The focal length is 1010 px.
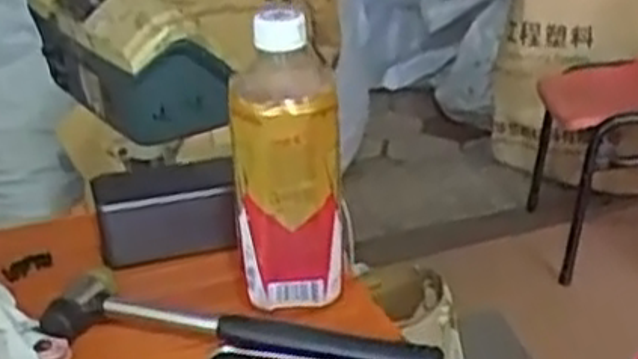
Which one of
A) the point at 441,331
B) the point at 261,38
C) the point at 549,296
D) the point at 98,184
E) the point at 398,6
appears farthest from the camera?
the point at 398,6

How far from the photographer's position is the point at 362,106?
2.30 m

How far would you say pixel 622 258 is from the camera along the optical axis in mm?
1896

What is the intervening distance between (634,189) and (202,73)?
1252mm

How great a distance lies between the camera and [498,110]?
81.86 inches

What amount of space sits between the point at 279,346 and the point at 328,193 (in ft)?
0.31

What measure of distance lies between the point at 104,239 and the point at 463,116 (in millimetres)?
1713

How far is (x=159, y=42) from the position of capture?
0.90 meters

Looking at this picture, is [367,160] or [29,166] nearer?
[29,166]

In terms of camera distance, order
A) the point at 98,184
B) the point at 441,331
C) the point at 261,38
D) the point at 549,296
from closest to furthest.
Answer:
1. the point at 261,38
2. the point at 98,184
3. the point at 441,331
4. the point at 549,296

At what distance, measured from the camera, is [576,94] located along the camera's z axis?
5.638ft

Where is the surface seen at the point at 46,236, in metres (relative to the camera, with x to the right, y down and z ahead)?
(-0.194, 0.040, 0.720)

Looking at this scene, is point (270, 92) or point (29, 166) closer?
point (270, 92)

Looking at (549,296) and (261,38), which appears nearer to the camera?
(261,38)

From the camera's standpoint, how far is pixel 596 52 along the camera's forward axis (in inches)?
76.87

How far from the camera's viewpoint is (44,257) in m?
0.69

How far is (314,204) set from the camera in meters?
0.60

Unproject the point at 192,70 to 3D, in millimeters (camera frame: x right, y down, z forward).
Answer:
(-116, -100, 928)

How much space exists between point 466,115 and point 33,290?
1737 millimetres

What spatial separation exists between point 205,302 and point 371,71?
1.93 metres

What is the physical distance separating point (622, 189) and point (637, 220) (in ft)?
0.23

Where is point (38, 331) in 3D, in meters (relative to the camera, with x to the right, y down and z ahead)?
(-0.167, 0.090, 0.601)

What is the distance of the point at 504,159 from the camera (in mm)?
2076
